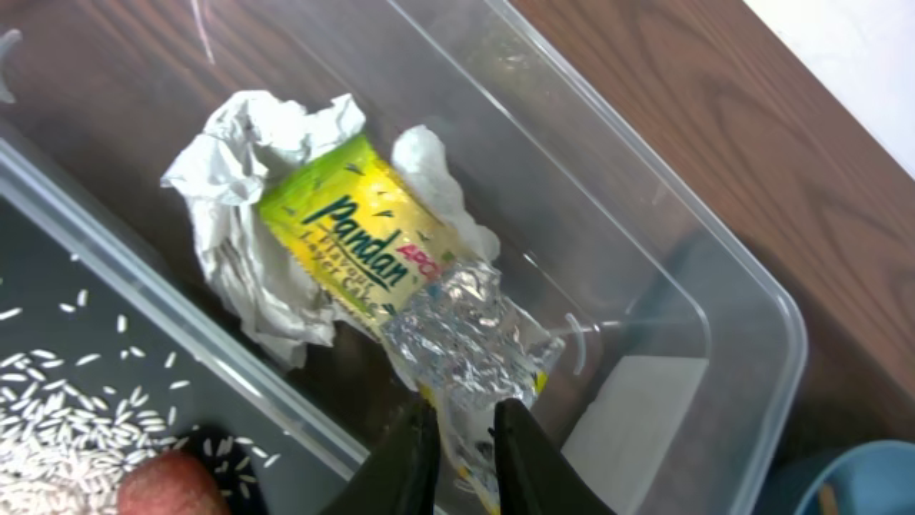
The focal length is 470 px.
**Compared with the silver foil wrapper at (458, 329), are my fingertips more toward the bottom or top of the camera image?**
bottom

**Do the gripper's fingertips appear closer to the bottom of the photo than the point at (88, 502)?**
no

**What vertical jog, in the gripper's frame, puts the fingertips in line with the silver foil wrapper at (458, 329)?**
down by 2.8 cm

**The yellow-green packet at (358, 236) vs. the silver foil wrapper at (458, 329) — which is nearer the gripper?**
the silver foil wrapper

